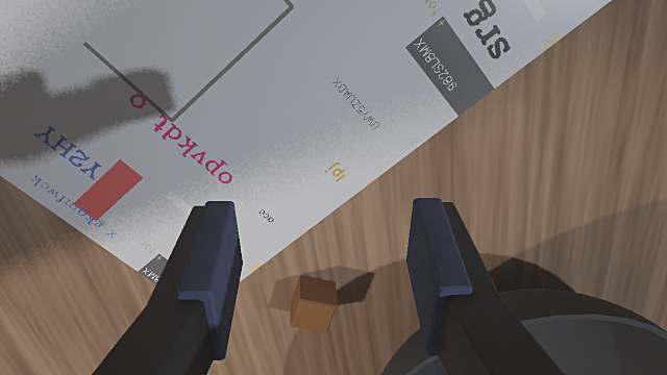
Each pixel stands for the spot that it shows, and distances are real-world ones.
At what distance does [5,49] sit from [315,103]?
13.2 centimetres

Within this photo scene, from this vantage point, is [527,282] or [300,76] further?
[527,282]

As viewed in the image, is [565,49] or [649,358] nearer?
[565,49]

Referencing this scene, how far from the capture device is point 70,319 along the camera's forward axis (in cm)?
27.6

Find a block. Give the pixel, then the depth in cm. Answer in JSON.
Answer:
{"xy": [313, 304], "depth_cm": 25.4}

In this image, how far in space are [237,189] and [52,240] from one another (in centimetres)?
10.1

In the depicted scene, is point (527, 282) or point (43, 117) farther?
point (527, 282)

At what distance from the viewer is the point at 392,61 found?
214 millimetres

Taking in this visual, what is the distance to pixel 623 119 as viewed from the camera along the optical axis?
0.770ft

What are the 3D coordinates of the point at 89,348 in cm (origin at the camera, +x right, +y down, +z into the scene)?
(-14.6, 9.7, 28.8)

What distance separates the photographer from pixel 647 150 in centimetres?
24.4

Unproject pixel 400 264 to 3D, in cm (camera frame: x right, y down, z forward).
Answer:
(3.8, 4.3, 27.1)

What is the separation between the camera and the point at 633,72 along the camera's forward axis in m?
0.22

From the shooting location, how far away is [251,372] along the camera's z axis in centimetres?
30.7

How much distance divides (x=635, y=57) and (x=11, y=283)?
0.34m

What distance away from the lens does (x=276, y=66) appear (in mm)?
212

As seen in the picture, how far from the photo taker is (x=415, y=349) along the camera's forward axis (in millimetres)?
234

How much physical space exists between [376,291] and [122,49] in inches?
7.15
